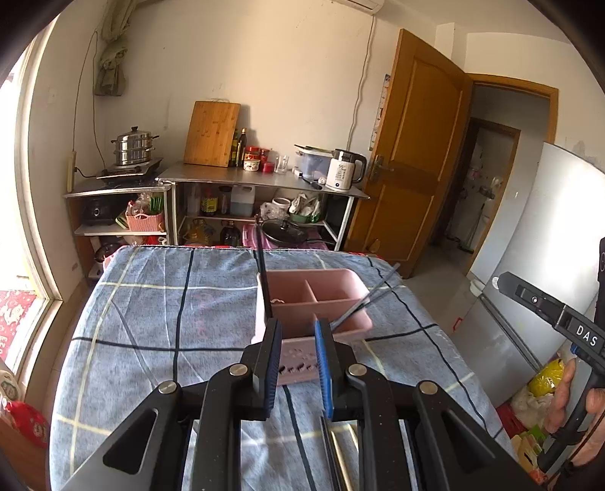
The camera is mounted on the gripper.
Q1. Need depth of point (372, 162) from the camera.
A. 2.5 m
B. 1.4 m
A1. B.

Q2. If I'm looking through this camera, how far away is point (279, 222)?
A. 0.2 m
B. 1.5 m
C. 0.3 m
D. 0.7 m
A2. B.

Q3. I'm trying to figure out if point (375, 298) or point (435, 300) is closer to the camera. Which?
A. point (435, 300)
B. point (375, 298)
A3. B.

